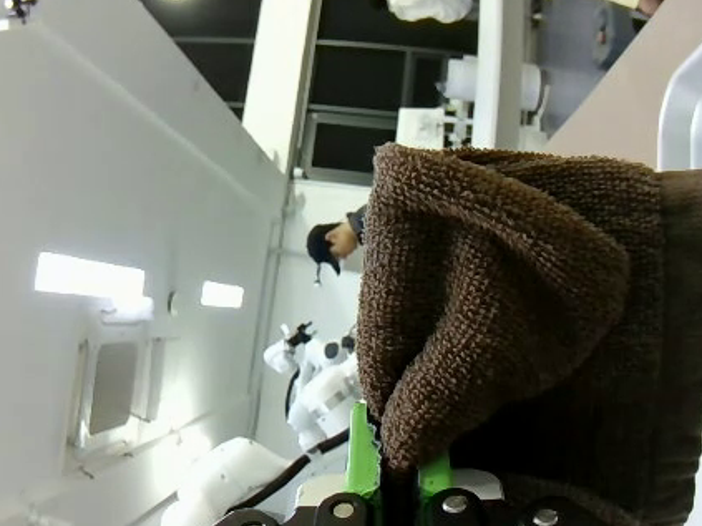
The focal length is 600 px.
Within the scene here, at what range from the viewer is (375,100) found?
20.473 feet

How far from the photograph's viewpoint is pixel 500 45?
1.975 m

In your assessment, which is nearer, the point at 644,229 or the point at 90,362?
the point at 644,229

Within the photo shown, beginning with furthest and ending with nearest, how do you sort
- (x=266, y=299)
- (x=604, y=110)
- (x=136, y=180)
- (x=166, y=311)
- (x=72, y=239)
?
1. (x=266, y=299)
2. (x=166, y=311)
3. (x=136, y=180)
4. (x=72, y=239)
5. (x=604, y=110)

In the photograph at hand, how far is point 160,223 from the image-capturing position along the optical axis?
3556 mm

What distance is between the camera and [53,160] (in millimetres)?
2387

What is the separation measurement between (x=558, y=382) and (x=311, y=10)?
652.2cm

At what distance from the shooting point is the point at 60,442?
261.0 centimetres

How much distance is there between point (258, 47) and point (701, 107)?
20.003 ft

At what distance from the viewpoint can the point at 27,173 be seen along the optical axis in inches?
87.43

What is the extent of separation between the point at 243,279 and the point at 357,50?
281.0 centimetres

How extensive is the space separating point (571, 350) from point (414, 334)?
3.3cm

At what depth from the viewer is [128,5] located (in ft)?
9.307

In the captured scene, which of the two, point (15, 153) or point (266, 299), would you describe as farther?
point (266, 299)

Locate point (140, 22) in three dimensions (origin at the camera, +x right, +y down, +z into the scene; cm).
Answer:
(-112.9, -133.0, 300.3)

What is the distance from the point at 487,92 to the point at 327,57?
4535mm

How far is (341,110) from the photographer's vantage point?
20.419 ft

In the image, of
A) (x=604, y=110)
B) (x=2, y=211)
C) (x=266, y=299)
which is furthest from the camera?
(x=266, y=299)

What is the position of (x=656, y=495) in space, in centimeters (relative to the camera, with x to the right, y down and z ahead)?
(7.5, 5.5, 12.7)

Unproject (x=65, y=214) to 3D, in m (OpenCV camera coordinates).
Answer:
(-1.287, -0.221, 2.528)

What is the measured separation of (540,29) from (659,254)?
15.310 ft

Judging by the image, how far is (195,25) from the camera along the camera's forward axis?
598.3 cm

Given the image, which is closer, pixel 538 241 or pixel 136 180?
pixel 538 241
